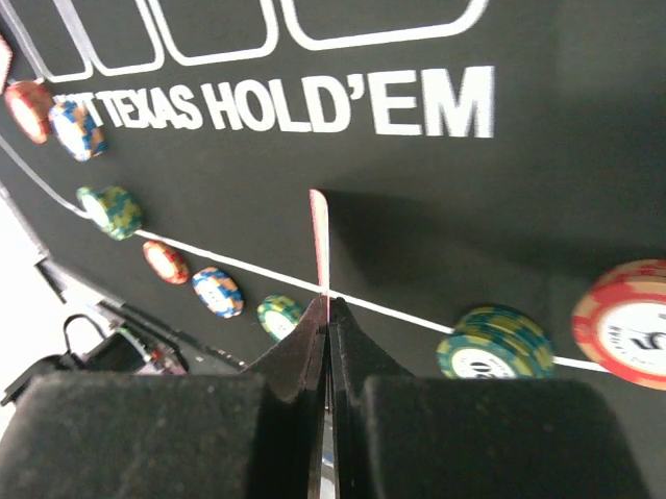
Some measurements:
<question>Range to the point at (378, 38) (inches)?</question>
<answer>Somewhere near 5.2 inches.</answer>
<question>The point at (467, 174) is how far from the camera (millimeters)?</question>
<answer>141 millimeters, roughly.</answer>
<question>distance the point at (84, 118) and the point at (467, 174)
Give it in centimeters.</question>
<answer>Roughly 26.7 centimeters in a straight line.</answer>
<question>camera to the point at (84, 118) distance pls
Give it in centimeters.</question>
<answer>That's 28.1 centimeters.</answer>
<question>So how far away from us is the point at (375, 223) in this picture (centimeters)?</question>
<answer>Around 18.0 centimeters.</answer>
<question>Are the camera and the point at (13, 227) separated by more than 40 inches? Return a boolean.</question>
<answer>False</answer>
